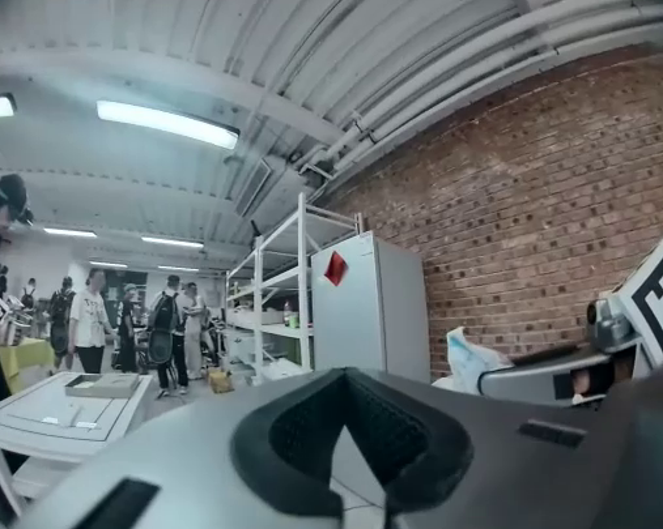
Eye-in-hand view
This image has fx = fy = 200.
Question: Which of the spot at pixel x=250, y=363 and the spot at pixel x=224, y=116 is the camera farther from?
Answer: The spot at pixel x=250, y=363

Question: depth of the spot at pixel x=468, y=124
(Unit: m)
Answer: 1.06m

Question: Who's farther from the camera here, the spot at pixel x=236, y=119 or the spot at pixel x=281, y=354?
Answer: The spot at pixel x=281, y=354

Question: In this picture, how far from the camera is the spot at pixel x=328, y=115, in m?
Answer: 1.63m

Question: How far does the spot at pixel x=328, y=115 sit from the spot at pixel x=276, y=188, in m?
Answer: 0.97m

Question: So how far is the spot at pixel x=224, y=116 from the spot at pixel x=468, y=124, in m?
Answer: 2.02m

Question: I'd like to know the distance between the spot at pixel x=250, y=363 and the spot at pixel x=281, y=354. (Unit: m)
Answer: 0.36m

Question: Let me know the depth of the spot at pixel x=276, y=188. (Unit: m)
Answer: 2.18m

